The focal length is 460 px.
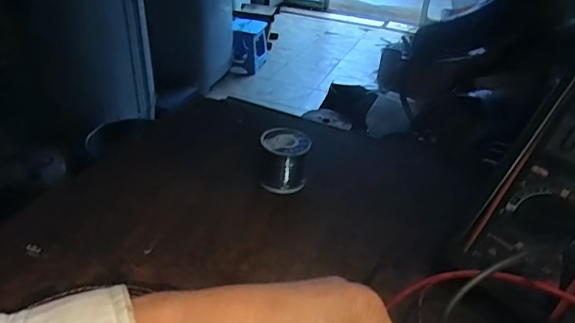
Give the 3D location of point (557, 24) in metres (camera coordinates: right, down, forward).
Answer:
(0.245, -0.124, 0.417)

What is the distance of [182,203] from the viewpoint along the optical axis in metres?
0.437

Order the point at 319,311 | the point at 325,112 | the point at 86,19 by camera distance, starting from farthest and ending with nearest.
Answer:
the point at 325,112 > the point at 86,19 > the point at 319,311

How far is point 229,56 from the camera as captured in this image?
9.193 ft

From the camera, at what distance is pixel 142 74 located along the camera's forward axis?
2006 millimetres

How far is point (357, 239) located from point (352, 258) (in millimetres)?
23

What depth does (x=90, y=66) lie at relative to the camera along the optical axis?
183.5cm

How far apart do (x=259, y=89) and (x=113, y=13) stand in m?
1.116

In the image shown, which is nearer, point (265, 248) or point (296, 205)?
point (265, 248)

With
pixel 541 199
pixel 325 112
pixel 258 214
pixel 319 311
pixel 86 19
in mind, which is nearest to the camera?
pixel 319 311

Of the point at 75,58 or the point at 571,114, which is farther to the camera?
the point at 75,58

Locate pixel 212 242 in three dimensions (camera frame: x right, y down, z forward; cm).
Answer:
(-6.8, 7.3, 41.4)

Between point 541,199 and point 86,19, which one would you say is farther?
point 86,19

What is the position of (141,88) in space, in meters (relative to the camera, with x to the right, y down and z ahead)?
(-0.637, -0.321, 2.003)

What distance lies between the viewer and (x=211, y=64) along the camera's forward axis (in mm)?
2573

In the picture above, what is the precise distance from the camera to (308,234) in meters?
0.435

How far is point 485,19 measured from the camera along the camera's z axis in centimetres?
44.0

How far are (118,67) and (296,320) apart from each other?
190.7cm

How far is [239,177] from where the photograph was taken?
0.491 meters

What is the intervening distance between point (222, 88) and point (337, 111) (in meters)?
0.800

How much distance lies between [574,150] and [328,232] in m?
0.217

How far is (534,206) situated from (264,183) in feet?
0.828

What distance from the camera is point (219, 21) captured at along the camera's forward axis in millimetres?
2602
